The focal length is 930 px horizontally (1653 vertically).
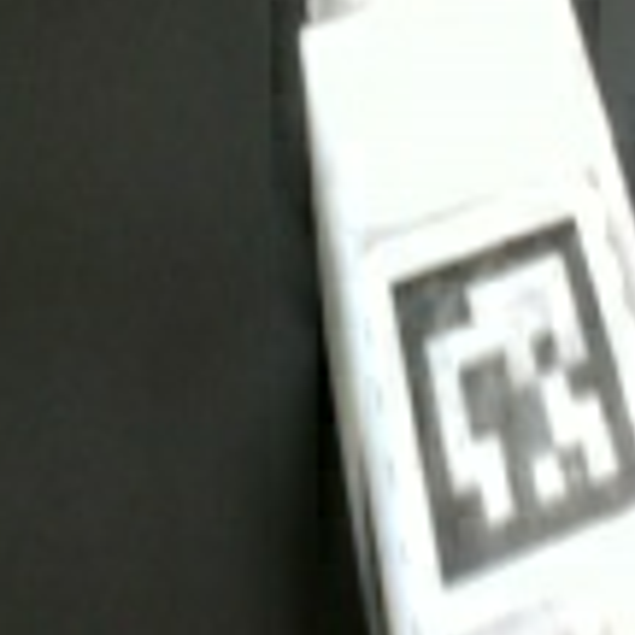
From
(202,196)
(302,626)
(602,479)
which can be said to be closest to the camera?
(602,479)

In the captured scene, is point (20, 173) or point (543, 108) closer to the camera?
point (543, 108)

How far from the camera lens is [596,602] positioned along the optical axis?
0.246 feet

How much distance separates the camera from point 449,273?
0.293 ft

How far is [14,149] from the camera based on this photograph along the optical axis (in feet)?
0.473

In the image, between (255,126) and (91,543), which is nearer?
(91,543)

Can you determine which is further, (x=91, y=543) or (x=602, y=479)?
(x=91, y=543)

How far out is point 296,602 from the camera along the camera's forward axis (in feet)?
0.368

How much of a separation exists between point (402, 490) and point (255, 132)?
6.7 cm

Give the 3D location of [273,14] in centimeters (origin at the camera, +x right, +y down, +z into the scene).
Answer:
(-0.7, -2.7, 15.0)

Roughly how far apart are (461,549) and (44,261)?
7.8 centimetres

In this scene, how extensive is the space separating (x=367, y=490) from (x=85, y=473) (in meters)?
0.052

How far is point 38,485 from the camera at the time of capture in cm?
12.2

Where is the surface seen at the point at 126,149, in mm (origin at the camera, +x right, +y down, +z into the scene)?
(-28, -14, 142)

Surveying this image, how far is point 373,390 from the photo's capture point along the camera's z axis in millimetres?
85

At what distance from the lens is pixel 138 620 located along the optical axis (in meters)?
0.114

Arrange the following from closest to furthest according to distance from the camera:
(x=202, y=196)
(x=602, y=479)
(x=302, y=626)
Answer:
(x=602, y=479)
(x=302, y=626)
(x=202, y=196)

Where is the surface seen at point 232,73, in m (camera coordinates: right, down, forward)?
(-0.013, -0.021, 0.146)

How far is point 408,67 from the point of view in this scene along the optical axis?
0.100 m

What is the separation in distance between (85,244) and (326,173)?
0.052m

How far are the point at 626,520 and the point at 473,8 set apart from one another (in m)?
0.039

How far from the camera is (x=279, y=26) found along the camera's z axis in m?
0.149
